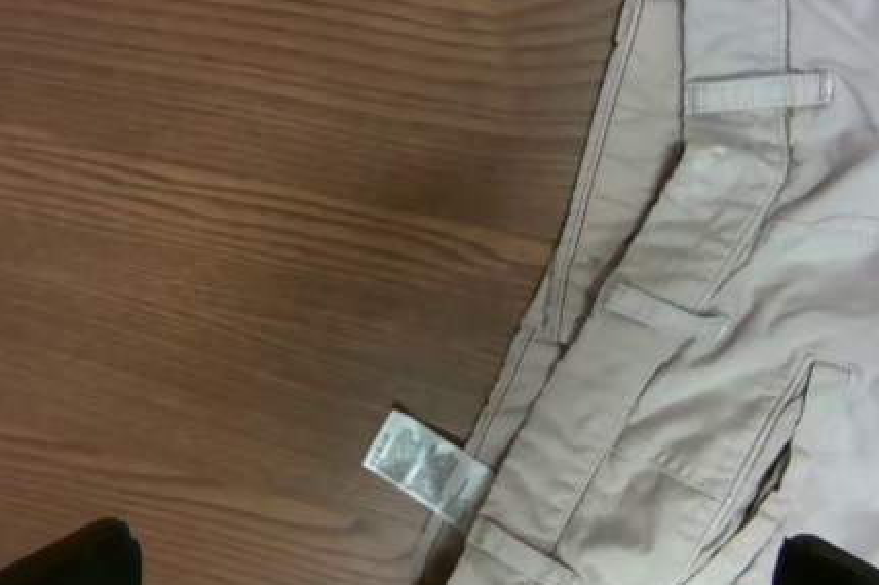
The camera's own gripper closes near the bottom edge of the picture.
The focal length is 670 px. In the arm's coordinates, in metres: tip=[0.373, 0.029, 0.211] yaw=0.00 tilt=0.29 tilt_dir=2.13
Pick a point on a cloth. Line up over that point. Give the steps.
Cloth: at (812, 354)
Where the gripper would land: (534, 298)
Error right in the image ~ 0.122 m
Error up in the image ~ -0.020 m
Image right, in the arm's axes = (cos(yaw), sin(yaw)) = (cos(0.00), sin(0.00)) = (1.000, 0.000)
Image up, in the arm's axes = (-sin(yaw), cos(yaw)) = (0.000, 1.000)
Move = error right * image right + error up * image up = 0.122 * (1.000, 0.000) + (-0.020) * (0.000, 1.000) = (0.122, -0.020) m
New position = tip + move = (0.373, 0.029) + (0.122, -0.020) = (0.495, 0.009) m
Length of the move = sqrt(0.122**2 + (-0.020)**2) = 0.124 m
Lined up before the move (within 0.02 m)? 0.124 >= 0.02, so no
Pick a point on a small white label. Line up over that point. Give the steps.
Small white label: at (413, 458)
Where the gripper would land: (534, 298)
Error right in the image ~ -0.057 m
Error up in the image ~ -0.083 m
Image right, in the arm's axes = (cos(yaw), sin(yaw)) = (cos(0.00), sin(0.00)) = (1.000, 0.000)
Image up, in the arm's axes = (-sin(yaw), cos(yaw)) = (0.000, 1.000)
Move = error right * image right + error up * image up = -0.057 * (1.000, 0.000) + (-0.083) * (0.000, 1.000) = (-0.057, -0.083) m
New position = tip + move = (0.373, 0.029) + (-0.057, -0.083) = (0.316, -0.054) m
Length of the move = sqrt((-0.057)**2 + (-0.083)**2) = 0.101 m
Lined up before the move (within 0.02 m)? 0.101 >= 0.02, so no
